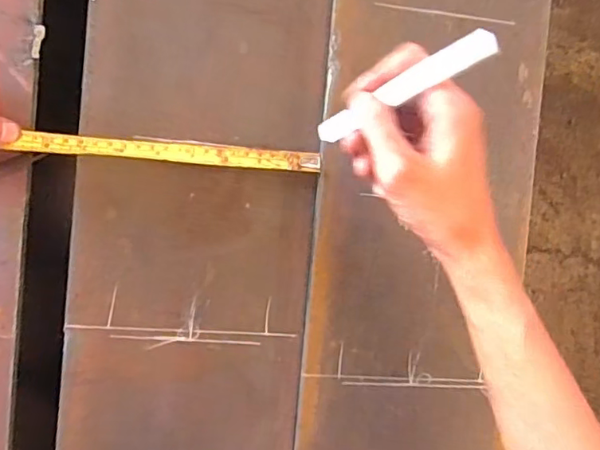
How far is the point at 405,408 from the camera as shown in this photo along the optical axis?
464mm

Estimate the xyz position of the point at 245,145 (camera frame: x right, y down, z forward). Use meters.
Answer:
(-0.042, -0.062, 0.431)

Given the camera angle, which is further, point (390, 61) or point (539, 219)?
point (539, 219)

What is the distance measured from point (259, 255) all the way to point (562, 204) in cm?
128.2

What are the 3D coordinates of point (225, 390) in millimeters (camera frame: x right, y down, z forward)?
(-60, 131, 445)

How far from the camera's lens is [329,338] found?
1.474 ft

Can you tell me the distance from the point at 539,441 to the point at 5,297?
36.8 centimetres

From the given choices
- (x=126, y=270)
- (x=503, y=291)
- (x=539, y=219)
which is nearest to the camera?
(x=503, y=291)

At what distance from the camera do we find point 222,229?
0.435 metres

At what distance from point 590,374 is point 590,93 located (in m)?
0.743

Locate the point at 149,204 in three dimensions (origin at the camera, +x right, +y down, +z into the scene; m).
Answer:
(-0.114, -0.016, 0.419)

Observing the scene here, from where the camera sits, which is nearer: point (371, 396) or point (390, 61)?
point (390, 61)

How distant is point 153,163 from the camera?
1.359ft

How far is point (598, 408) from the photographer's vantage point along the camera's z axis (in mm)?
1545

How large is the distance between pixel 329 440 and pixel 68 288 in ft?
0.777

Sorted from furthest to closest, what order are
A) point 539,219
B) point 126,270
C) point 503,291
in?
point 539,219, point 126,270, point 503,291

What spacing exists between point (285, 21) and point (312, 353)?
0.262 metres

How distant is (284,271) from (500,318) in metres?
0.178

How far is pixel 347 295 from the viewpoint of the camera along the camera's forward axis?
1.480 ft

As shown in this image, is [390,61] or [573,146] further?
[573,146]

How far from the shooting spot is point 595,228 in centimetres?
152.4

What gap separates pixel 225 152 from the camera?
42.5 centimetres

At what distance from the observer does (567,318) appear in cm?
150.4
